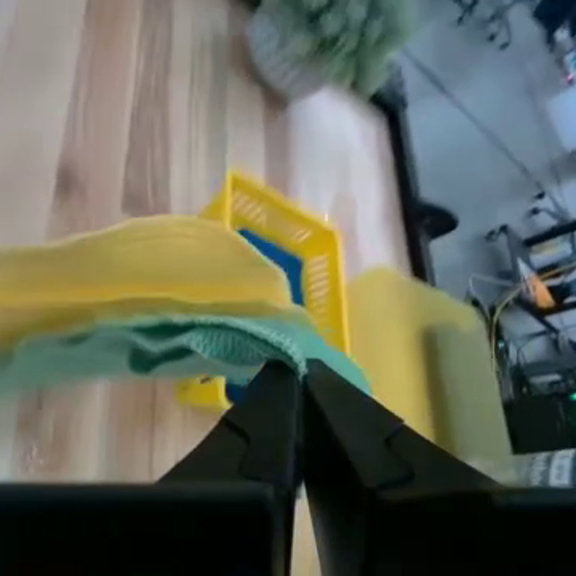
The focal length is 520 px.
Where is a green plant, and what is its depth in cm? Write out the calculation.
Position in the image: (336, 36)
Endpoints: (250, 50), (400, 50)
Apparent size = 400 - 250 = 150 px
Real size: about 13.1 cm
Distance = focal length * real size / apparent size = 520 * 13.1 / 150 = 45.4 cm
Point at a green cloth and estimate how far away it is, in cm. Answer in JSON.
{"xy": [175, 344], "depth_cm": 11.7}
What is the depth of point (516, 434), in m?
2.654
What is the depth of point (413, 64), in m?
3.495
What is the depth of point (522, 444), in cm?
262.0
